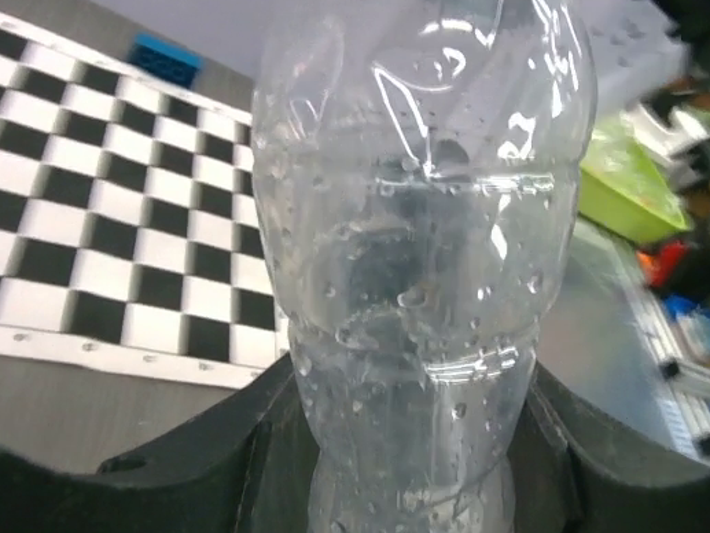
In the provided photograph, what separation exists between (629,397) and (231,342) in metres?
0.483

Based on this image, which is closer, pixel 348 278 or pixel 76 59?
pixel 348 278

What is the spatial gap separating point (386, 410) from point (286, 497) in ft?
0.085

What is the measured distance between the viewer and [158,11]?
671mm

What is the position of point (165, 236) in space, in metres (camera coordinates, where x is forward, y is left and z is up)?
(0.475, 0.144, 0.022)

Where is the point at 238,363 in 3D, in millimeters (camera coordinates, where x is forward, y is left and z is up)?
(436, 82, -70)

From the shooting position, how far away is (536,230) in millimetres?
83

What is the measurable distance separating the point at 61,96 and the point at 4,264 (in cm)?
18.0

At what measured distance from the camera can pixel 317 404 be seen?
9.4cm

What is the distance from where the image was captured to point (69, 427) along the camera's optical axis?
35.3 cm

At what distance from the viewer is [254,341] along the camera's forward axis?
1.493 ft

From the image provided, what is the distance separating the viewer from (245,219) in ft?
1.741

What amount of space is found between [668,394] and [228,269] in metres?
0.577

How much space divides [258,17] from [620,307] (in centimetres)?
59.7

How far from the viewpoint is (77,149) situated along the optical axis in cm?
48.5

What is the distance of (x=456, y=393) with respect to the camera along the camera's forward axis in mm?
88

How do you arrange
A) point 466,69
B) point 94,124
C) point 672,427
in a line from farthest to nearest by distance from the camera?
1. point 672,427
2. point 94,124
3. point 466,69

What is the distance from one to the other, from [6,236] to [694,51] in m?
0.476

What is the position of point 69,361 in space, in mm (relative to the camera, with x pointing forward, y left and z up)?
(377, 171, -58)

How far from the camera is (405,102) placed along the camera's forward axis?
7.5cm

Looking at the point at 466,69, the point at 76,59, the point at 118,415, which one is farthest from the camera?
the point at 76,59

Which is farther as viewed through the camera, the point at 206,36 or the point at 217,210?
the point at 206,36

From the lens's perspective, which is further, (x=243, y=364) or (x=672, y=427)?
(x=672, y=427)
